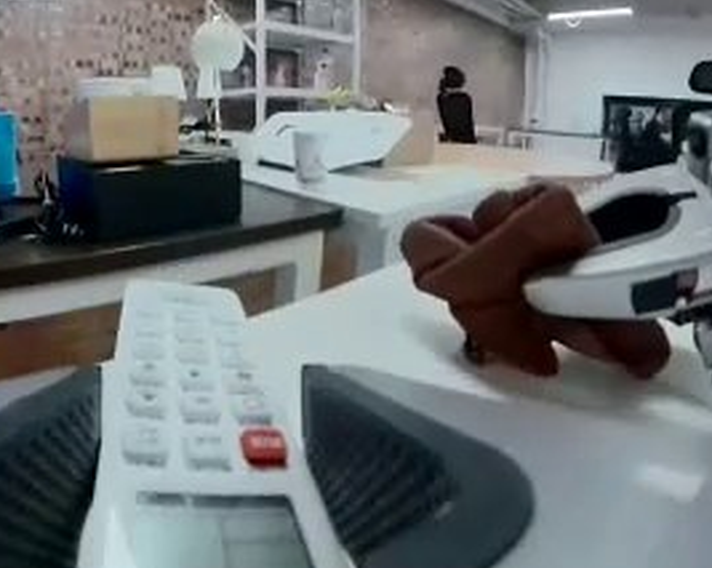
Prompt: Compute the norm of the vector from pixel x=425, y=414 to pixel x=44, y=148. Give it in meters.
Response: about 2.59 meters

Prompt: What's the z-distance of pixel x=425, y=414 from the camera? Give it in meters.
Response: about 0.09 meters

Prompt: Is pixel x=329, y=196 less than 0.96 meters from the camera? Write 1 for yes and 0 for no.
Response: 1

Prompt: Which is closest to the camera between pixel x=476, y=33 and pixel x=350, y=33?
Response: pixel x=350, y=33

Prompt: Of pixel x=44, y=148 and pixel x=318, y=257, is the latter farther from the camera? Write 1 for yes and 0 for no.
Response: 0

